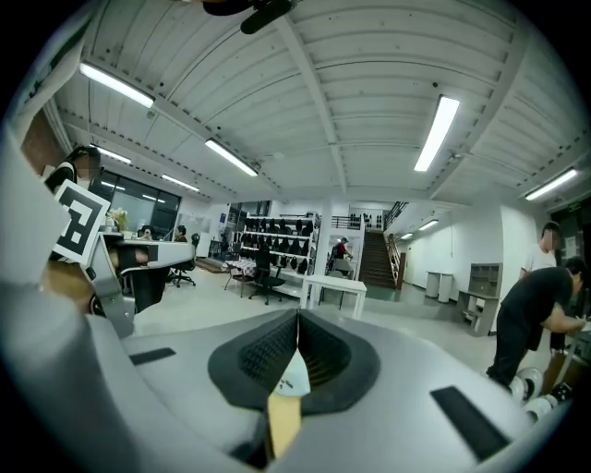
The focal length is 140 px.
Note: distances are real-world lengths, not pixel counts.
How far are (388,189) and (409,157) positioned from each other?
109.0cm

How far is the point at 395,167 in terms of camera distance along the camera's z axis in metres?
2.150

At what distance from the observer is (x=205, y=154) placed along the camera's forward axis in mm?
2522

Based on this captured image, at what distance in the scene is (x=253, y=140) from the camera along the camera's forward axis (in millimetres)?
2151

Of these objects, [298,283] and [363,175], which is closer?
[363,175]

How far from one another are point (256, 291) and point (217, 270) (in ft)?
6.879

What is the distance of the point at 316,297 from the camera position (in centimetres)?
316.2

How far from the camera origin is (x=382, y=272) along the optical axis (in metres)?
4.525

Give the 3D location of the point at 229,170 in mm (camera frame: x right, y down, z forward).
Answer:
(-1782, -1836, 3198)

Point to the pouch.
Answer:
(293,376)

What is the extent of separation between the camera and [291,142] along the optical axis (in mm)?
2136

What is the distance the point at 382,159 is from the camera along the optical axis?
80.72 inches

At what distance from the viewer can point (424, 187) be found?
93.50 inches

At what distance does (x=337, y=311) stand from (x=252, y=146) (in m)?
3.665

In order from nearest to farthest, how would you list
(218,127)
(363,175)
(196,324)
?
(196,324), (218,127), (363,175)

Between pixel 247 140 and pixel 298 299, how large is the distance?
3451 millimetres

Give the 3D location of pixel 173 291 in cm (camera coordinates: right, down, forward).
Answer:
(-238.3, 96.7, 205.2)
